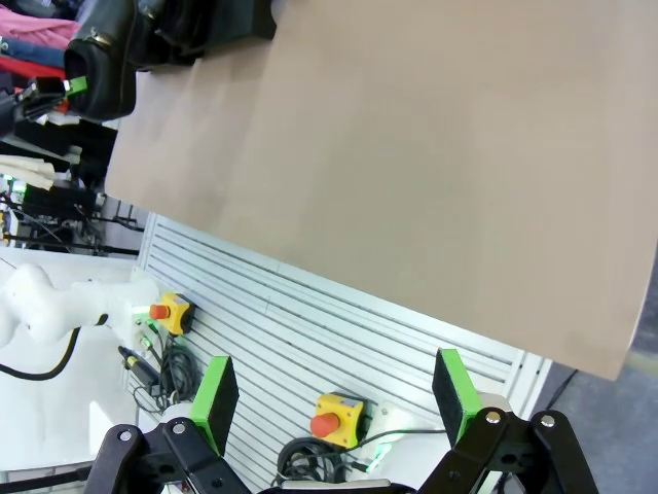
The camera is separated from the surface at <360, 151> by 0.514 m.
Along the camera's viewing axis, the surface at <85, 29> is 0.371 m out.
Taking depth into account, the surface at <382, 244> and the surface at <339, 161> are 0.141 m apart.
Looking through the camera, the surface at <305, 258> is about 0.548 m away.
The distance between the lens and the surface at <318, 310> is 0.690 m.
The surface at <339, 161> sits 0.531 m from the camera.
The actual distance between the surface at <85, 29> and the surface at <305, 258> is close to 0.476 m.
